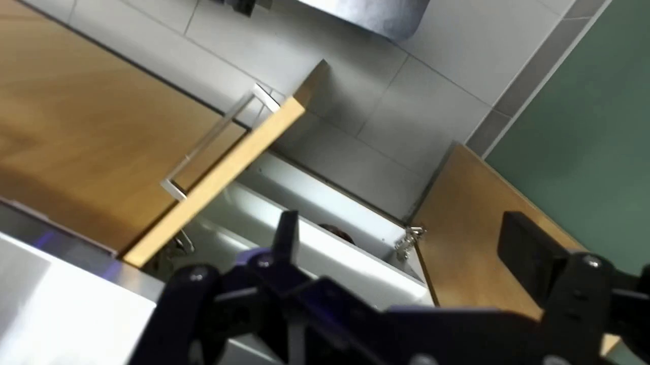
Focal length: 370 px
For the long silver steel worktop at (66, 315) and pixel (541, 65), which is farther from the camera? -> Pixel (541, 65)
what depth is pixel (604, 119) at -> 73.4cm
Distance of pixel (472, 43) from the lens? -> 108.6cm
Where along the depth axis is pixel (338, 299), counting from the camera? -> 9.0cm
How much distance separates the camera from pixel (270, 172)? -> 109.8cm
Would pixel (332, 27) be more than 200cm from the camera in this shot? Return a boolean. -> False
